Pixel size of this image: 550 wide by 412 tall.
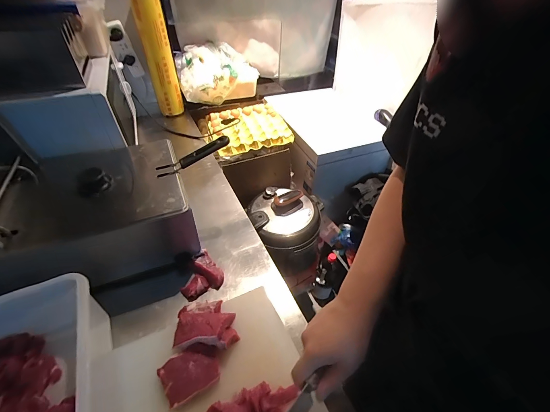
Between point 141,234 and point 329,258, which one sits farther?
point 329,258

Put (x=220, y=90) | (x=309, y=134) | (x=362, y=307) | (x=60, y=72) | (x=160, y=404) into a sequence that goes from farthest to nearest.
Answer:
(x=309, y=134), (x=220, y=90), (x=60, y=72), (x=160, y=404), (x=362, y=307)

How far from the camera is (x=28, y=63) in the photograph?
0.602m

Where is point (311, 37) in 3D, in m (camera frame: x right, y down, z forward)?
(0.166, -0.767, 1.245)

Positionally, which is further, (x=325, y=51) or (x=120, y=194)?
(x=325, y=51)

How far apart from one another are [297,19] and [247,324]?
1219 mm

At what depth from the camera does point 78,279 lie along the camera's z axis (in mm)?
434

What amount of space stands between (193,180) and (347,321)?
2.007ft

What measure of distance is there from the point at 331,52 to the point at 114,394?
4.821 feet

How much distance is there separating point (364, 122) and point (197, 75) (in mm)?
856

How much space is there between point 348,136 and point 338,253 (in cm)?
63.5

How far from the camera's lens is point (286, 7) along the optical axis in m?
1.101

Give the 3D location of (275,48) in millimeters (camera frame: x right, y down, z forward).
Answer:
(3, -720, 1248)

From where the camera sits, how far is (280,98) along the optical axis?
1322 mm

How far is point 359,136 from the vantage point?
1459 mm

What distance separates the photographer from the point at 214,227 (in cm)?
69.8

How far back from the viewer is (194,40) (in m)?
1.194

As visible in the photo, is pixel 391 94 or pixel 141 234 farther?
pixel 391 94

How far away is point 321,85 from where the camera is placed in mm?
1369

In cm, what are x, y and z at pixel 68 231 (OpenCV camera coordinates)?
(-34.9, 4.3, 46.2)

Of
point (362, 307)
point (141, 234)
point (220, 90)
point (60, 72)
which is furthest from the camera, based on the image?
point (220, 90)

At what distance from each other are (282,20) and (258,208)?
2.615ft

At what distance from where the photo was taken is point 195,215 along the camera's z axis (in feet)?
2.361
